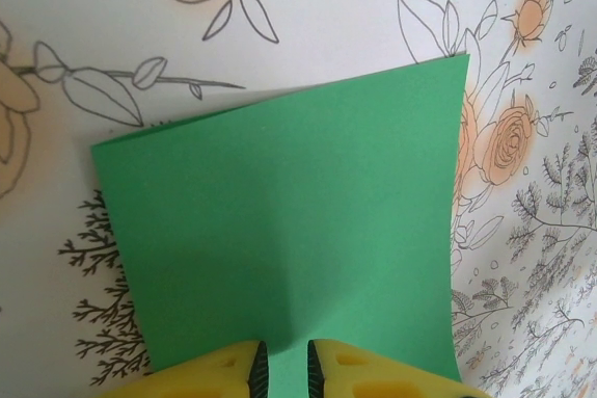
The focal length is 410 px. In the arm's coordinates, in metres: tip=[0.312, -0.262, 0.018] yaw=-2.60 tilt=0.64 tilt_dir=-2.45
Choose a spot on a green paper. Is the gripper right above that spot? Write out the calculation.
Green paper: at (286, 220)
Where the gripper would land: (278, 349)
Offset right in the image ≈ 0.002 m
Offset up in the image ≈ 0.034 m
Image right, in the arm's axes = (cos(yaw), sin(yaw)) = (cos(-2.60), sin(-2.60)) = (-0.857, -0.516)
Image up, in the arm's axes = (-sin(yaw), cos(yaw)) = (0.516, -0.857)
Move = offset right × image right + offset up × image up = 0.002 × (-0.857, -0.516) + 0.034 × (0.516, -0.857) = (0.016, -0.030) m
Target = tip + move = (0.312, -0.262) + (0.016, -0.030) = (0.328, -0.292) m
Distance to move = √(0.016² + (-0.030)²) = 0.034 m
Lined up (within 0.02 m)? 0.034 ≥ 0.02, so no
